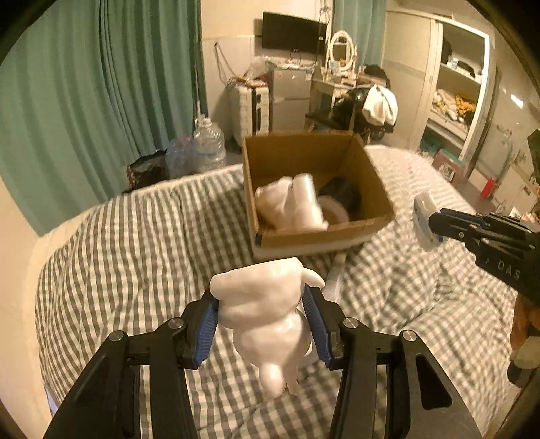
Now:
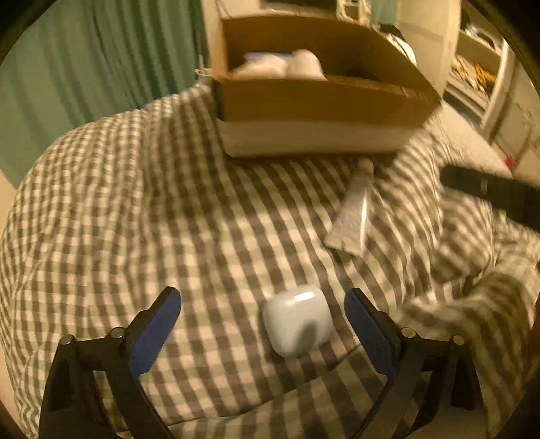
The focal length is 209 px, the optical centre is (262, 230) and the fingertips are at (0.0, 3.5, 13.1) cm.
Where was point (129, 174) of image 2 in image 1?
[184, 264]
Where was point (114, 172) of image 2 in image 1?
[170, 260]
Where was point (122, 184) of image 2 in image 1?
[181, 272]
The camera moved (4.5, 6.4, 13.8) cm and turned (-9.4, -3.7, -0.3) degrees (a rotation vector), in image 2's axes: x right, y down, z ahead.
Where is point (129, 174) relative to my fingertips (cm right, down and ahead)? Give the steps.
Same point in image 1: (184, 264)
Lens distortion: too large to triangulate
Estimated depth ≈ 19.8 cm
Right of the camera ≈ -15.2 cm
Down from the camera ≈ -6.5 cm
Offset = (right, down, depth) - fingertips = (-15.2, -6.5, 19.8) - (0.0, 3.5, 13.1) = (-15.2, -10.0, 6.7) cm
Would the fingertips close on that exact spot? no
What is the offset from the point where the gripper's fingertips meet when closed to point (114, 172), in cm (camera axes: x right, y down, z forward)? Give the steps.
Same point in image 1: (170, 260)
Lens distortion: too large to triangulate
Estimated depth ≈ 19.5 cm
Right of the camera ≈ -17.6 cm
Down from the camera ≈ -7.0 cm
Offset = (right, down, depth) - fingertips = (-17.6, -7.0, 19.5) - (0.0, 3.5, 13.1) = (-17.6, -10.5, 6.4) cm
Would the fingertips close on that exact spot? no
